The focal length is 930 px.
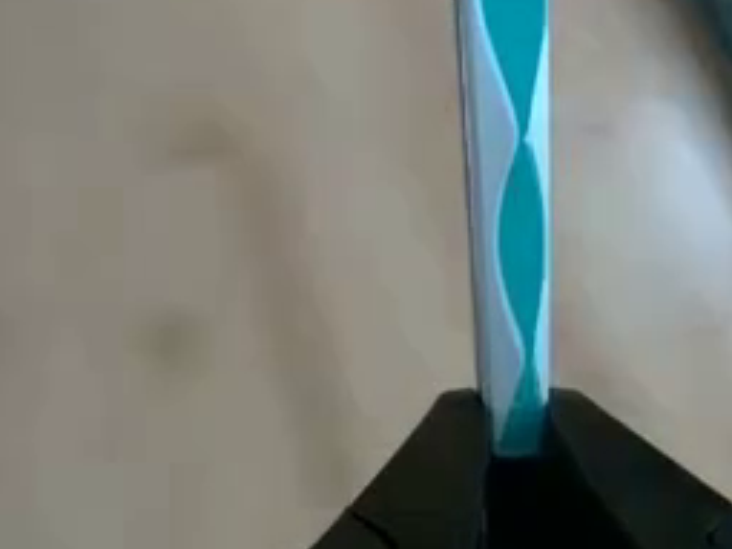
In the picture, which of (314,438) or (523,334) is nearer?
(523,334)

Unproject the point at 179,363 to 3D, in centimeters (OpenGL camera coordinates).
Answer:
(-5.6, -2.7, -29.3)

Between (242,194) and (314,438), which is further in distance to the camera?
(242,194)

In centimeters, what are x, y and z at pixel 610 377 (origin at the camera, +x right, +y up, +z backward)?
(8.8, -3.7, -33.1)

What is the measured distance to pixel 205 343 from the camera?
0.299 metres

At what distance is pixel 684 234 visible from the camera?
378 mm

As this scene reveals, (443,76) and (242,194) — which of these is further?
(443,76)

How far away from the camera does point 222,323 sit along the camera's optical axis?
0.304m

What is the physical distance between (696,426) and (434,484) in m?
0.276

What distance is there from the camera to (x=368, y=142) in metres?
0.359

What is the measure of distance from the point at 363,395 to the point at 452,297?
0.172ft

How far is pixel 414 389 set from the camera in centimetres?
30.9

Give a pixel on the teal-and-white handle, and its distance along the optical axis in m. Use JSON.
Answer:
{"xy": [498, 119], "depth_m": 0.100}

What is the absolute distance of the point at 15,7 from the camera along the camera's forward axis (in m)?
0.347

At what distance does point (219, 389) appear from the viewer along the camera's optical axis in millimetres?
292

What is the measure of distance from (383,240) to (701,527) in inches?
10.57

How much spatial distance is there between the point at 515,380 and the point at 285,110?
0.886 feet

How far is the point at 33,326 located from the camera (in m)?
0.287
